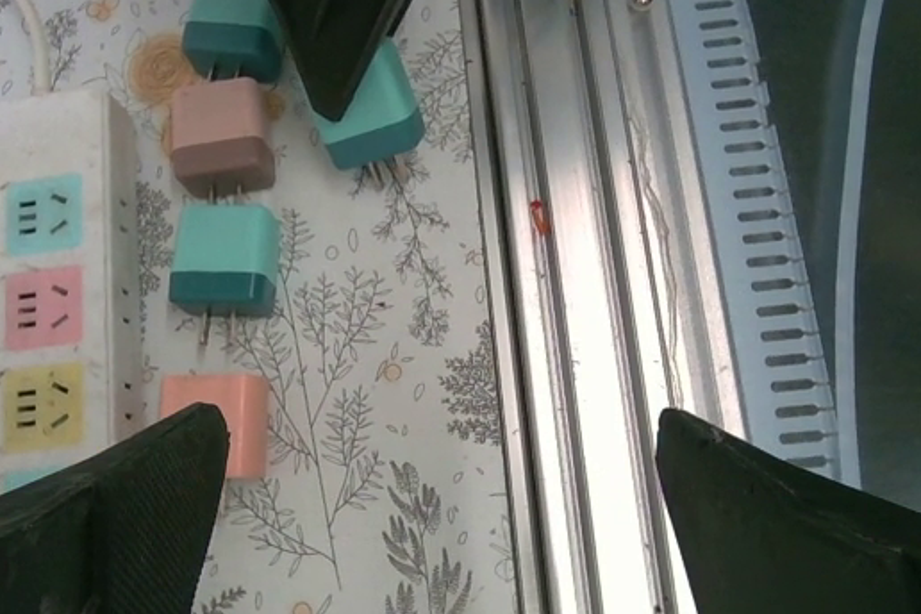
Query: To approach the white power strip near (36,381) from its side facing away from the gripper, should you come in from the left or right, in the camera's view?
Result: left
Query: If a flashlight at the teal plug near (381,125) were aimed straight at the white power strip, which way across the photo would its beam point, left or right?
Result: left
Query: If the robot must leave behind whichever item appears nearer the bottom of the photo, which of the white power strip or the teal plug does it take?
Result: the teal plug
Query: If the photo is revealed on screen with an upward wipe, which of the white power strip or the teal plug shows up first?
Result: the white power strip
